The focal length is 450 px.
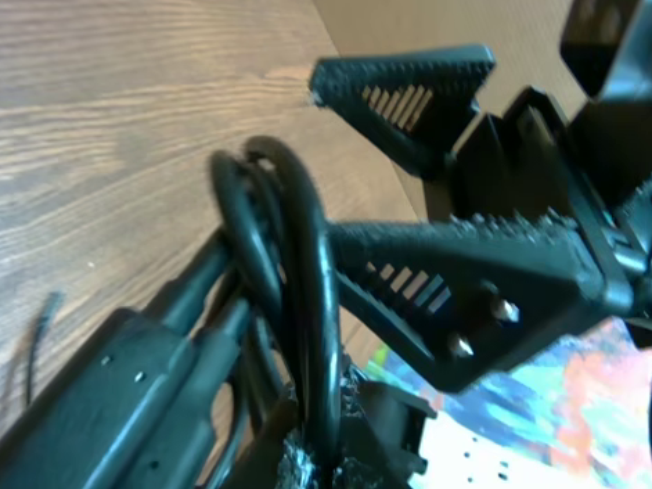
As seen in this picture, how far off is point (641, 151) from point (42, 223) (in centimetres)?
39.2

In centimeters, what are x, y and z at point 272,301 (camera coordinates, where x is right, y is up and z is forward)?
(-1.1, -1.2, 9.4)

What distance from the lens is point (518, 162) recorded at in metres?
0.172

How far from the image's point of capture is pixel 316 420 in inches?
3.09

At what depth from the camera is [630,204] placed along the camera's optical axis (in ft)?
0.487

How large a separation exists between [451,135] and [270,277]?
0.157 metres

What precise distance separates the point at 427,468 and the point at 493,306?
0.258 meters

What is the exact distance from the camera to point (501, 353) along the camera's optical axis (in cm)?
13.4

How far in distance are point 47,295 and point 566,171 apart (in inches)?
14.17

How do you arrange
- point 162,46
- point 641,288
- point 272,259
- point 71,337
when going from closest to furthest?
point 272,259, point 641,288, point 71,337, point 162,46

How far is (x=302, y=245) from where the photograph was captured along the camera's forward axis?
9.1 centimetres

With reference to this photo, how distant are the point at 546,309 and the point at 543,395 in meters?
0.959

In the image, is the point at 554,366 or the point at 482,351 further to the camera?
the point at 554,366

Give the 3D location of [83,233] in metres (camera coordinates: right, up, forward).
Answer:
(-0.206, 0.009, 0.381)

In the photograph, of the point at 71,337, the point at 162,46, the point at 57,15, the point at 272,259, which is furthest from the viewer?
the point at 162,46

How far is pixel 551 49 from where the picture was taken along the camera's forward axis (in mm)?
678

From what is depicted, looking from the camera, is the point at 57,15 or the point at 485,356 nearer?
the point at 485,356

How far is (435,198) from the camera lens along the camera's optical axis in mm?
220

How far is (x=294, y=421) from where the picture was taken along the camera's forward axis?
7.4cm

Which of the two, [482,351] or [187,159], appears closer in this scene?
[482,351]

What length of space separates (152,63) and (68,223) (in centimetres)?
22.1

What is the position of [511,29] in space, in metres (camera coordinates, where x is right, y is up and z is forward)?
(0.288, 0.333, 0.695)

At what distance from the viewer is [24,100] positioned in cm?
37.5
